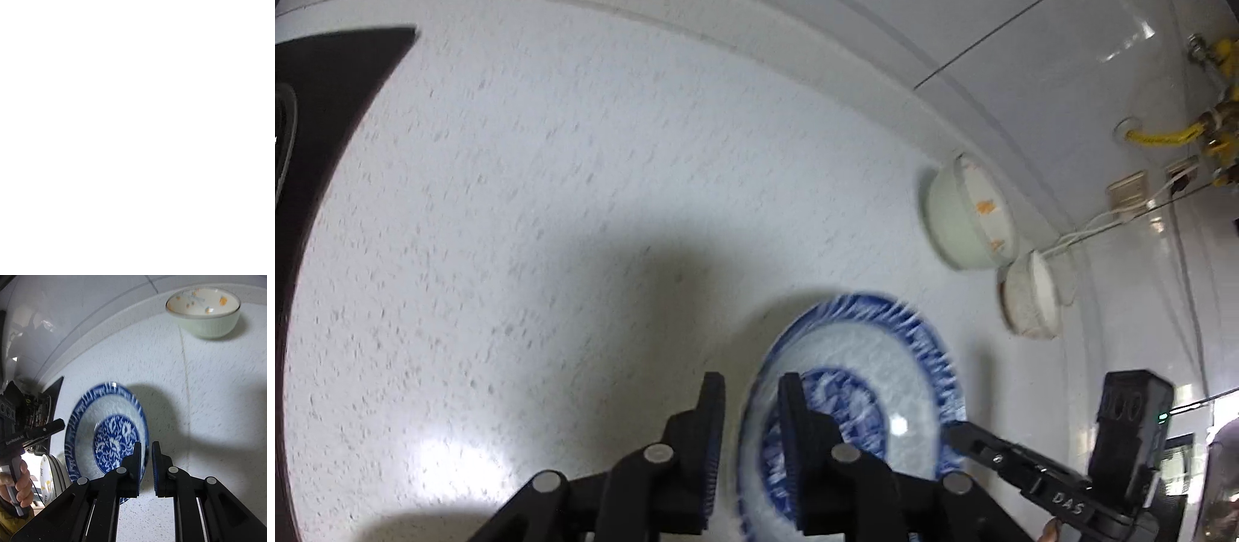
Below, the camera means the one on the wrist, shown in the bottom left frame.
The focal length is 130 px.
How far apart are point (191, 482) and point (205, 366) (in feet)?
0.42

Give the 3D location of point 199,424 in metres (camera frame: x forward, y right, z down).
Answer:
(0.117, 0.068, 0.016)

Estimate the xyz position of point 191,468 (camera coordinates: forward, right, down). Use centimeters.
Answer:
(10.7, 5.9, 6.1)

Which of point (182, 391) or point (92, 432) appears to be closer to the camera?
point (182, 391)

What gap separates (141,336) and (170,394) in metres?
0.14

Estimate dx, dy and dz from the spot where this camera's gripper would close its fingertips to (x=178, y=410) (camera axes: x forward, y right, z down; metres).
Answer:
(0.008, 0.039, -0.040)

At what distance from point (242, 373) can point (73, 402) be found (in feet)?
1.09

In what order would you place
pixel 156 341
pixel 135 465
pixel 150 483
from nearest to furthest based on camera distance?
pixel 135 465 → pixel 150 483 → pixel 156 341

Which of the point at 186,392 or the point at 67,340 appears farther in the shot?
the point at 67,340

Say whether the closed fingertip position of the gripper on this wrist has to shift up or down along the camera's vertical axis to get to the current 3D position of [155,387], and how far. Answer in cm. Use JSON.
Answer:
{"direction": "up", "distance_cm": 7.0}

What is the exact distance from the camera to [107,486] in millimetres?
60

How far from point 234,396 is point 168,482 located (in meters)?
0.11

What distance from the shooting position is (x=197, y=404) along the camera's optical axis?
0.407ft

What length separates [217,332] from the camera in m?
0.11

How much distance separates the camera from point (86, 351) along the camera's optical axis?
0.33 m

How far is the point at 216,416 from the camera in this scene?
10.8 centimetres

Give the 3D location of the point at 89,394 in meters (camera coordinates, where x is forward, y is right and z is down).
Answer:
(0.210, -0.077, -0.024)

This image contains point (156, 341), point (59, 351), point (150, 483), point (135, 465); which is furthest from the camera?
point (59, 351)

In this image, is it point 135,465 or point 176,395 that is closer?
point 135,465

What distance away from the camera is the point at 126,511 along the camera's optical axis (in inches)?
5.16

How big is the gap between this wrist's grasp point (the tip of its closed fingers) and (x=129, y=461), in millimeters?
43

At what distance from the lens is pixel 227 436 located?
96mm

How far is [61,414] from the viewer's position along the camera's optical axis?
318 millimetres

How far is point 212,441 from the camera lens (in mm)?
103

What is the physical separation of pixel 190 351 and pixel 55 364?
605 mm

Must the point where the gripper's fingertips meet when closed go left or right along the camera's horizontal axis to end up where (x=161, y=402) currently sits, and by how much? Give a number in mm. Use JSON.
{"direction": "right", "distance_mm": 24}
